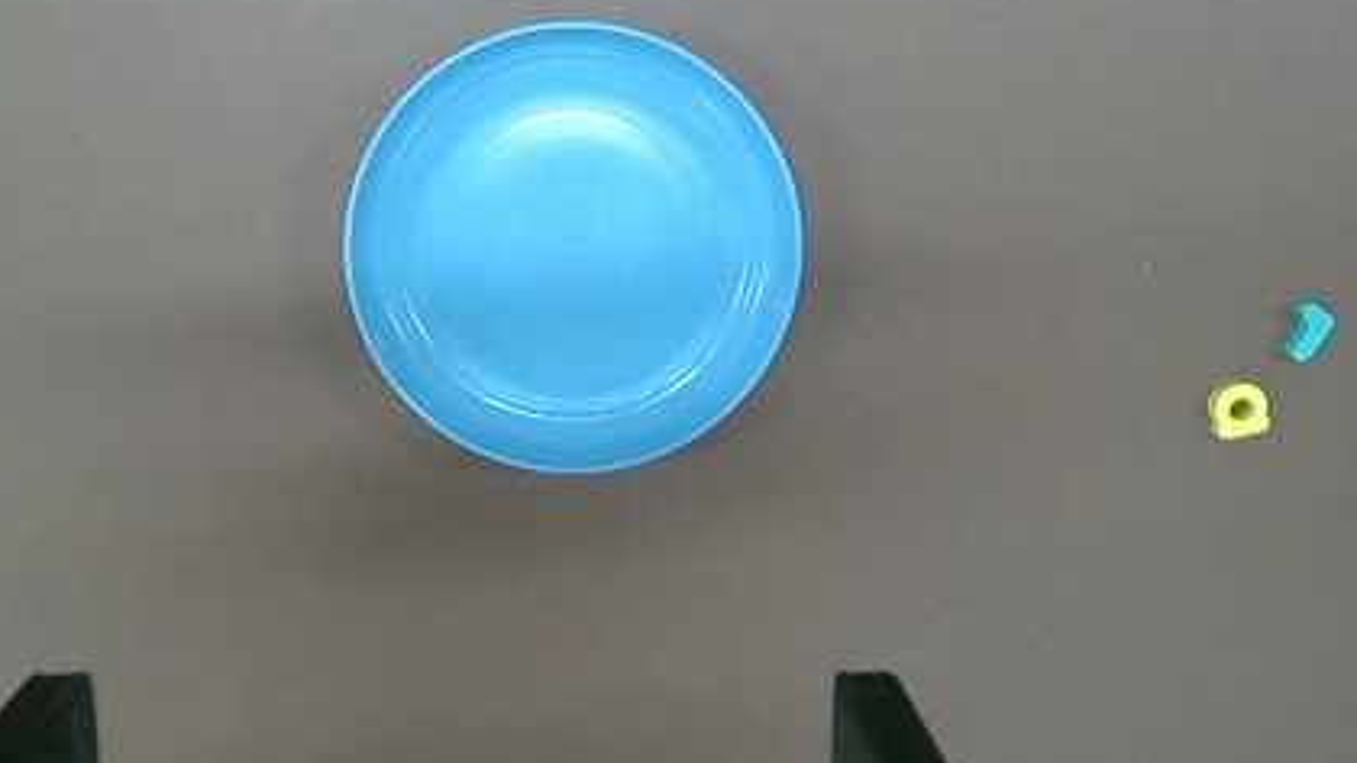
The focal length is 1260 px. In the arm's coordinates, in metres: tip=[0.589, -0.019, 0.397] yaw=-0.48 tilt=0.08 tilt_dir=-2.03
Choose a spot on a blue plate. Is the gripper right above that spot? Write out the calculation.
Blue plate: pixel (576, 211)
Going straight down, the gripper lands at: (522, 218)
Gap right in the image ~ 0.025 m
Gap up in the image ~ 0.003 m
Image right, in the arm's axes = (cos(yaw), sin(yaw)) = (cos(-0.48), sin(-0.48)) = (0.887, -0.462)
Image up, in the arm's axes = (-sin(yaw), cos(yaw)) = (0.462, 0.887)
Move = gap right * image right + gap up * image up = 0.025 * (0.887, -0.462) + 0.003 * (0.462, 0.887) = (0.024, -0.009) m
New position = tip + move = (0.589, -0.019) + (0.024, -0.009) = (0.613, -0.028) m
Distance to move = sqrt(0.024**2 + (-0.009)**2) = 0.026 m
Lined up (within 0.02 m)? 0.026 >= 0.02, so no
